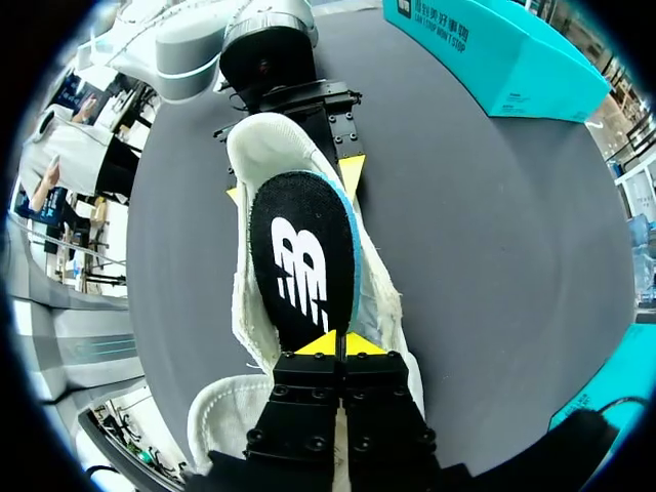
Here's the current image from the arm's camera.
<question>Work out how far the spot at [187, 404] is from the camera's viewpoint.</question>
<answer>20.4 cm</answer>
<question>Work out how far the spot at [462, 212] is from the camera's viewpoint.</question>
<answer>17.8 cm</answer>
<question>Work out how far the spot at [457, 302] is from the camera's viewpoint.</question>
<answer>16.9 cm</answer>
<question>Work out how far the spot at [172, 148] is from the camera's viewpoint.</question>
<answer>28.2 cm</answer>
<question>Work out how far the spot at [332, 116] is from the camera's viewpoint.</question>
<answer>14.8 cm</answer>
